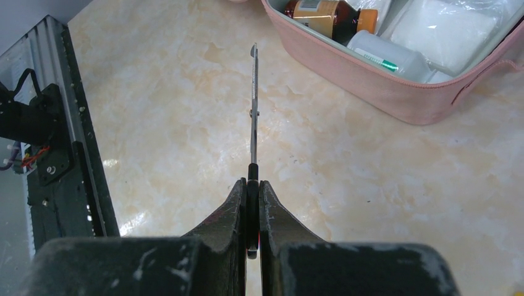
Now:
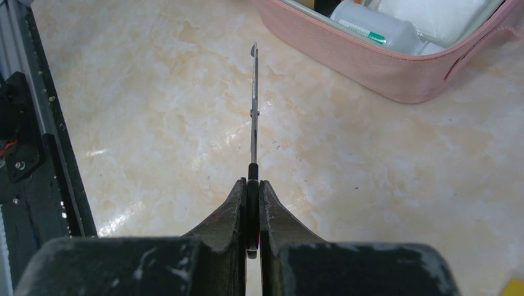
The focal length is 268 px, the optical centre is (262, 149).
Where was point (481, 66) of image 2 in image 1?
[485, 93]
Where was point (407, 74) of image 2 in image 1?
[417, 99]
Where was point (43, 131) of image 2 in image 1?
[73, 139]
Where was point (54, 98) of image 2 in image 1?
[84, 108]
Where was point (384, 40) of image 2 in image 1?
[396, 67]
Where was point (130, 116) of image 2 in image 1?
[155, 128]
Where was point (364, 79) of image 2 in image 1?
[377, 102]
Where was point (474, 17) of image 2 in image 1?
[478, 49]
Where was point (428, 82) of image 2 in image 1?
[436, 106]
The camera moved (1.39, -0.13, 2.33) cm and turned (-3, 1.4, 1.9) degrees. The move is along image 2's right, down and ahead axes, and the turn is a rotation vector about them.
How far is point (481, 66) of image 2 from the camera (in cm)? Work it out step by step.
Same point in image 1: (485, 93)
Lens distortion: small
Corrected for the turn = (485, 93) rotated by (3, -1.4, -1.9) degrees = (475, 72)
Disparity in x = 475 − 481 = -6 px, too small to triangulate
Depth ≈ 23.8 cm
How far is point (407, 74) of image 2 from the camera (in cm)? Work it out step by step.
Same point in image 1: (417, 99)
Lens distortion: small
Corrected for the turn = (417, 99) rotated by (3, -1.4, -1.9) degrees = (408, 80)
Disparity in y = 80 − 74 = 6 px, too small to triangulate
Depth ≈ 20.2 cm
